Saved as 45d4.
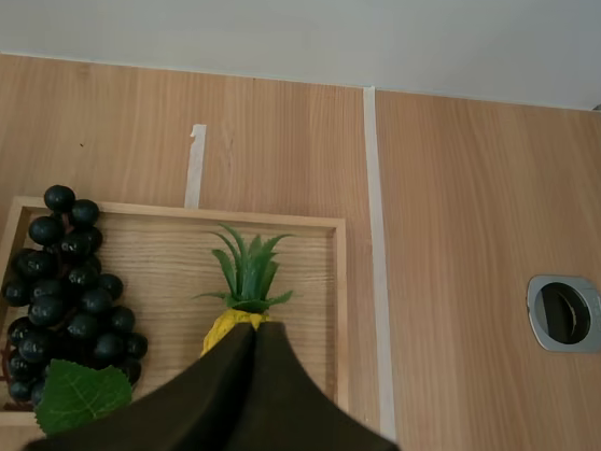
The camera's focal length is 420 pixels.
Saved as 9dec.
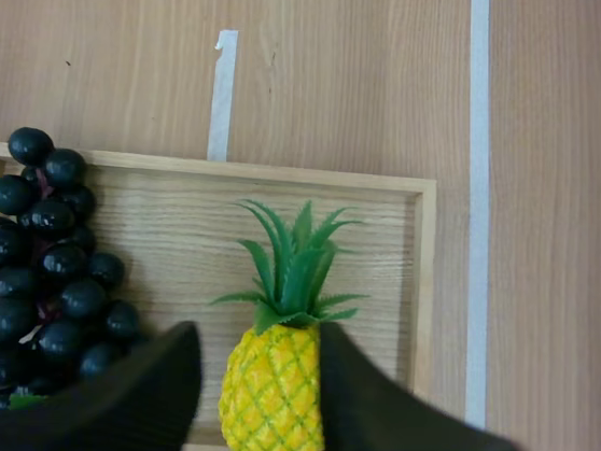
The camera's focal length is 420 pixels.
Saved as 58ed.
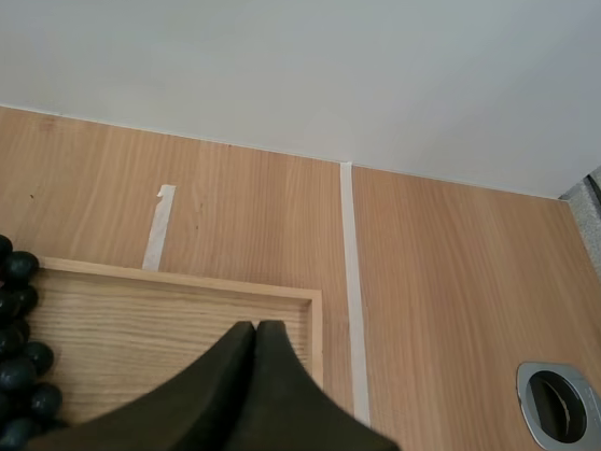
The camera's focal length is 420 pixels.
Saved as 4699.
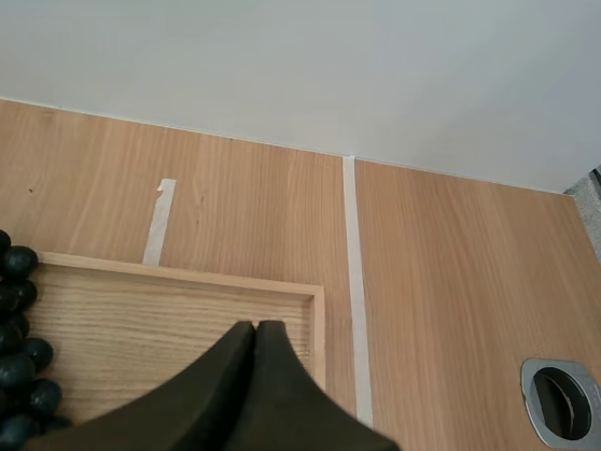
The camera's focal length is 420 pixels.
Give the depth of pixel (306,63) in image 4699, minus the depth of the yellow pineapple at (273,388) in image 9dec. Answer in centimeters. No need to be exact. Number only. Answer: 15
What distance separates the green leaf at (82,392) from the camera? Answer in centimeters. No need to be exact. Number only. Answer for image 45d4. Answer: 26
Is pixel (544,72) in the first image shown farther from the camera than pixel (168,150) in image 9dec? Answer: yes
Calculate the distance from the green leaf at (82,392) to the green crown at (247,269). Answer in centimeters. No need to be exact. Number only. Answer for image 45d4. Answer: 13
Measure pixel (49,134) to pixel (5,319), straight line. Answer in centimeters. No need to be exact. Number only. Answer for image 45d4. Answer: 16
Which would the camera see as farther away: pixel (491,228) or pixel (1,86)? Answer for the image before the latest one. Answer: pixel (491,228)
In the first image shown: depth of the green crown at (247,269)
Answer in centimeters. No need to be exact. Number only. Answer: 29
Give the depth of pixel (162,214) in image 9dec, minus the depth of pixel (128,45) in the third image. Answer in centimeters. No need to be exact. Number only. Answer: -7
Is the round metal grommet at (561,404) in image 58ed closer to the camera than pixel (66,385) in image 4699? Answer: no
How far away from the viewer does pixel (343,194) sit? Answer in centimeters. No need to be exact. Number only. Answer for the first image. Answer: 38
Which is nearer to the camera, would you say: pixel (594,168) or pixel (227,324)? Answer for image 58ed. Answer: pixel (227,324)
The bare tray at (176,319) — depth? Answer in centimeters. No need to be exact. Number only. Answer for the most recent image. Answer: 29
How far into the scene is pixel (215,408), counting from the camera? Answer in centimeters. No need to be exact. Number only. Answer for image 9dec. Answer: 24
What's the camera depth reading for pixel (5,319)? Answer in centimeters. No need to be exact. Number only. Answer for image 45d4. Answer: 31
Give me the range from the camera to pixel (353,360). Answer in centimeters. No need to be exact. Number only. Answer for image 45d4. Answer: 34
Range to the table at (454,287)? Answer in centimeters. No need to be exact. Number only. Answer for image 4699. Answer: 37
